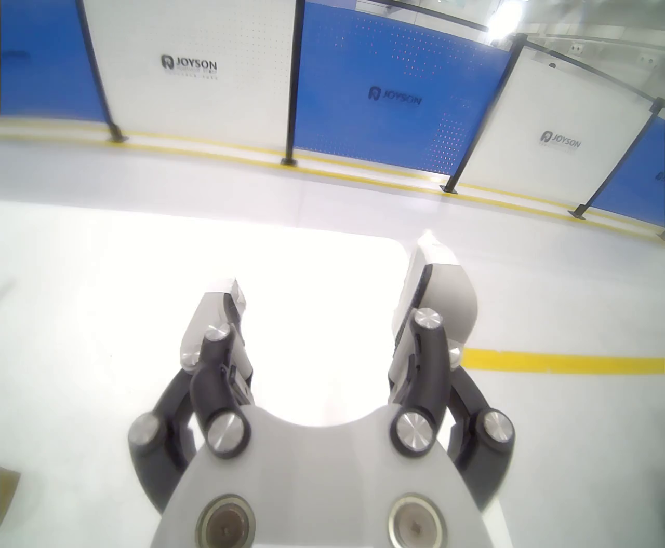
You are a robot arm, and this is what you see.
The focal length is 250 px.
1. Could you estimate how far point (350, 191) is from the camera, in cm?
189.7
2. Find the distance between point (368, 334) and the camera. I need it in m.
0.323
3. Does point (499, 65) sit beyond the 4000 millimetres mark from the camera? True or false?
False.
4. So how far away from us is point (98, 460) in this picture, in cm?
19.4
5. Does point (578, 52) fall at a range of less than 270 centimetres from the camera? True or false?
True.
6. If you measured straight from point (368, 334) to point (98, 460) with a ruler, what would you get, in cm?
28.9
